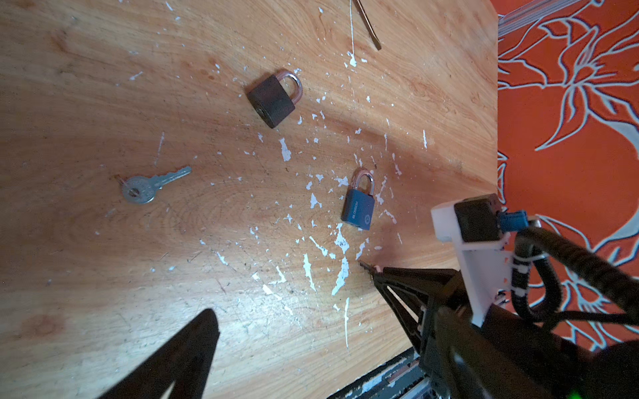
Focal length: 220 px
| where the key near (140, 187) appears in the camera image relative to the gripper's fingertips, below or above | above |
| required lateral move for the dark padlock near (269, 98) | left |
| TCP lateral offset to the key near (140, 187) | 116 mm left |
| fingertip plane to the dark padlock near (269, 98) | 138 mm |
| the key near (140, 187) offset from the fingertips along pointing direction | 69 mm |
